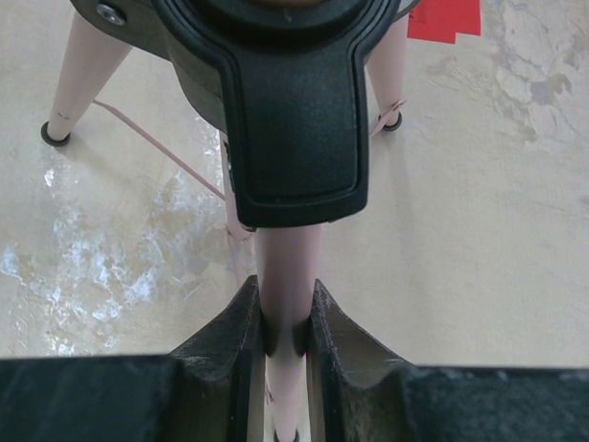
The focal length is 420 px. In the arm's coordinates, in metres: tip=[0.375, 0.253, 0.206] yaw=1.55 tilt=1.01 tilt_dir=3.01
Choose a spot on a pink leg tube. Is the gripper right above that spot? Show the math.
Pink leg tube: at (286, 248)
Going straight down, the gripper lands at: (243, 311)
Gap right in the picture ≈ -0.009 m (measured parallel to the ground, though from here the point appears right of the landing spot)
Gap up in the picture ≈ 0.012 m
Picture right, in the arm's axes = (cos(yaw), sin(yaw)) = (cos(1.55), sin(1.55)) = (0.021, 1.000)
Picture up, in the arm's axes = (-sin(yaw), cos(yaw)) = (-1.000, 0.021)
Move = gap right × picture right + gap up × picture up = -0.009 × (0.021, 1.000) + 0.012 × (-1.000, 0.021) = (-0.012, -0.009) m
Target = tip + move = (0.375, 0.253) + (-0.012, -0.009) = (0.363, 0.244) m
Length of the move = √((-0.012)² + (-0.009)²) = 0.015 m
Lined up (within 0.02 m)? 0.015 < 0.02, so yes
